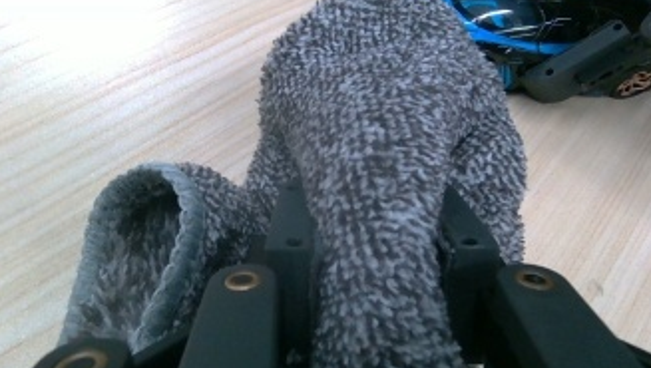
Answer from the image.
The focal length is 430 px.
(1) Please verify whether the lens is less than 40 millimetres from the spot at (456,199).
Solution: Nope.
(2) Please compare the spot at (68,44) and the spot at (309,156) and say which is nearer to the camera.
Solution: The spot at (309,156).
(3) What's the camera depth reading for the spot at (214,126)? Measure in mm.
Solution: 155 millimetres.
(4) how far is it the spot at (214,126) to the spot at (279,92)
Measure in mm.
Solution: 60 millimetres.
(5) How far away from the viewer does the spot at (484,136) sit? Measure in mm.
Solution: 102 millimetres.
(6) Distance from the spot at (68,44) to the spot at (484,136)? Measure in mm.
Solution: 152 millimetres.
